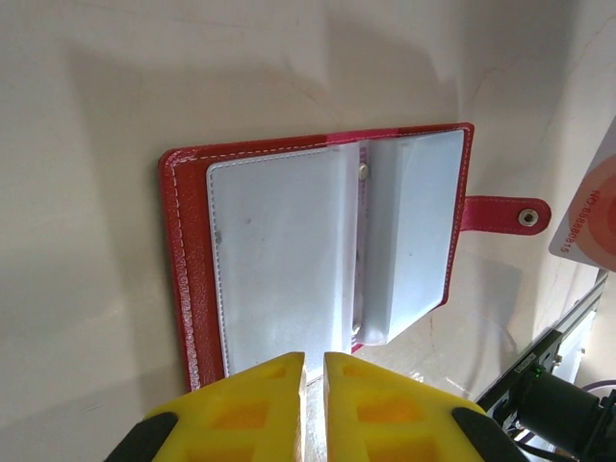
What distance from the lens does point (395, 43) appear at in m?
0.145

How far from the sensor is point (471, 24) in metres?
0.173

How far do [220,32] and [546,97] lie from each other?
9.34 inches

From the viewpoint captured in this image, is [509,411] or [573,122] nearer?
[573,122]

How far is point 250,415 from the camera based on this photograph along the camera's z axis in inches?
2.81

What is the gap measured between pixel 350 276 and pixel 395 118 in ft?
0.223

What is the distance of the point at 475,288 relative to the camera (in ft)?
0.850

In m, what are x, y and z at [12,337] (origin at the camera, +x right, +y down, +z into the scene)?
(-0.070, 0.025, 0.089)

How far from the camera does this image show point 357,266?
0.517 feet

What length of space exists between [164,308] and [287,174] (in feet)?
0.180

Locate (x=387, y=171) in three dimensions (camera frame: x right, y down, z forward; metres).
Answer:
(0.031, -0.023, 0.147)

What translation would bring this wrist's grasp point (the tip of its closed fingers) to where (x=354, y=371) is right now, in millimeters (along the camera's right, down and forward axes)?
(8, -5, -14)

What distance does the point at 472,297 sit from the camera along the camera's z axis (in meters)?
0.258

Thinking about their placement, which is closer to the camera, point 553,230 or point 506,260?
point 506,260

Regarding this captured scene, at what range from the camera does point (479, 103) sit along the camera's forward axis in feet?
0.647

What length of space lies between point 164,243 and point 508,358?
358 mm

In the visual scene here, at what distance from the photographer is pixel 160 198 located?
0.338ft

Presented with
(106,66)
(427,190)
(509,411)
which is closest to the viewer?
(106,66)

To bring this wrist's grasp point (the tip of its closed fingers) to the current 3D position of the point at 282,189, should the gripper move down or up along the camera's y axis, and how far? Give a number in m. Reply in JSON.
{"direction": "up", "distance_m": 0.048}

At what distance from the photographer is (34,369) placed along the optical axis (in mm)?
94

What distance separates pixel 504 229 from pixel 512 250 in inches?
3.28

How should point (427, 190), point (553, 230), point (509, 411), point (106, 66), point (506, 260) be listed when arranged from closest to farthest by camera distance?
1. point (106, 66)
2. point (427, 190)
3. point (506, 260)
4. point (553, 230)
5. point (509, 411)

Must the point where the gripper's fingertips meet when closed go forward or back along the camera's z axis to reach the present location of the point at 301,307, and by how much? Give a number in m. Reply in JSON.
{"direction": "forward", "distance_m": 0.046}

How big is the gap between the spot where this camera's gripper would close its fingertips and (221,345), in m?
0.040

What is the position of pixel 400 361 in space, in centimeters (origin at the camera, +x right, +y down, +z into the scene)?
(5.4, 7.6, 21.9)

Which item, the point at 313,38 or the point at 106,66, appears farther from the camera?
the point at 313,38

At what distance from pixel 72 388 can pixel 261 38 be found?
0.111 metres
